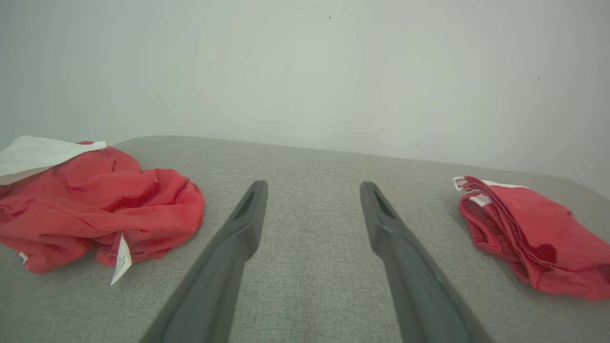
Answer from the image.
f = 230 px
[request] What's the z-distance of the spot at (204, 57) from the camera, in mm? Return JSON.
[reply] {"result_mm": 545}
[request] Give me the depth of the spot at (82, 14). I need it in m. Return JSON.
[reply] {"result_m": 0.49}
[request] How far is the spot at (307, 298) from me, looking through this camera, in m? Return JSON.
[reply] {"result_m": 0.20}
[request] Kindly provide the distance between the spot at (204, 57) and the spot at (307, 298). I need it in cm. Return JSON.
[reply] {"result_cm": 58}
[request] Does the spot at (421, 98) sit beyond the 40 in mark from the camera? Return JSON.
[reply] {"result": false}
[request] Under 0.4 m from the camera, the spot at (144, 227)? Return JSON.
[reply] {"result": true}
